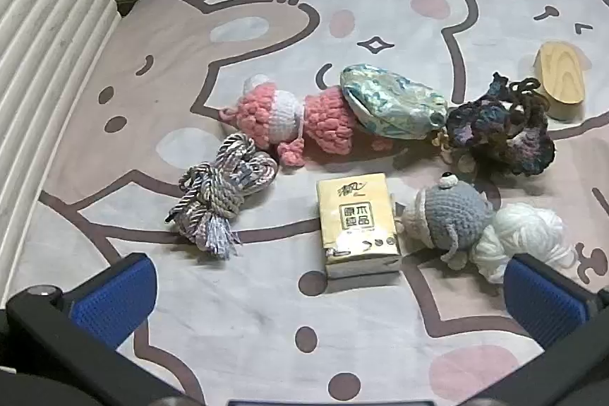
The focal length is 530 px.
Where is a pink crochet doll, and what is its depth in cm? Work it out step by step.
Position in the image: (266, 112)
Endpoints: (284, 165), (293, 95)
Apparent span = sqrt((293 - 284)**2 + (165 - 95)**2) = 71 px
Real span ~ 6.0 cm
Depth = focal length * real span / apparent span = 530 * 6.0 / 71 = 44.8 cm
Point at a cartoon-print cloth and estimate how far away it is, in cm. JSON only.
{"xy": [258, 325], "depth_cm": 35.5}
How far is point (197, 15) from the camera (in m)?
0.601
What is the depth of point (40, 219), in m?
0.437
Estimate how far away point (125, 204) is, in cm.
43.5
